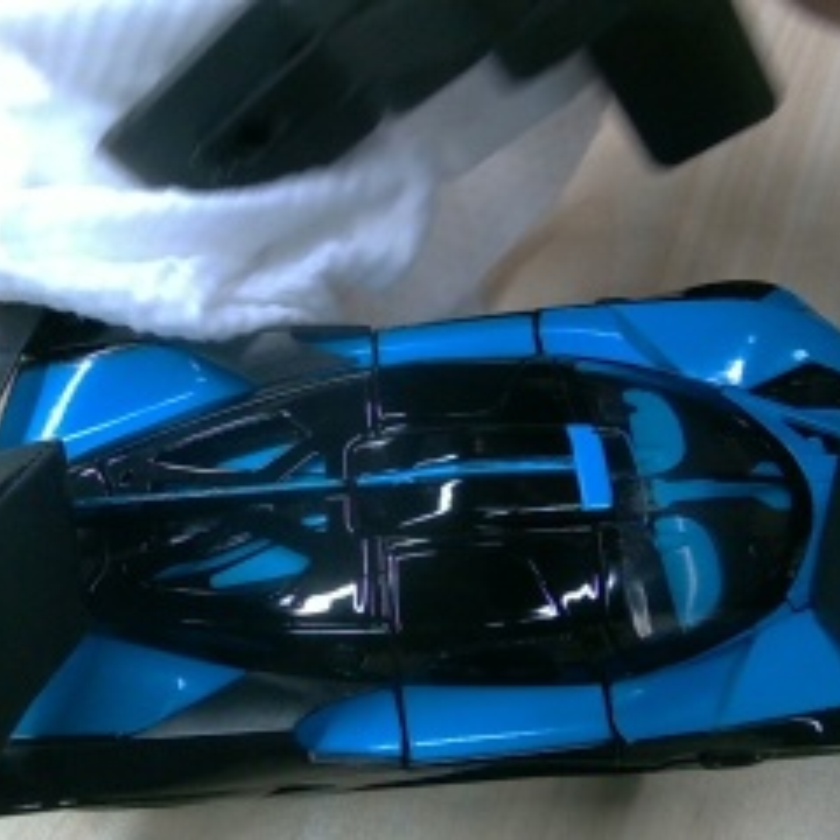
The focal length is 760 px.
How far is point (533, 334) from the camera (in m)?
0.10
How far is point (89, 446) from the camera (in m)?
0.10
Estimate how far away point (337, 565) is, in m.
0.09
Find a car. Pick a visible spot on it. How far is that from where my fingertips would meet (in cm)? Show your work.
Where the fingertips would meet: pixel (436, 470), depth ≈ 11.4 cm
Car: pixel (449, 533), depth ≈ 8.5 cm
Forward = object depth − fingertip depth = 8.5 − 11.4 = -2.9 cm
Right of the fingertips ≈ -0.1 cm
Down from the fingertips ≈ 0.5 cm
Straight-line distance = √(forward² + right² + down²) = √((-2.9)² + (-0.1)² + 0.5²) = 2.9 cm
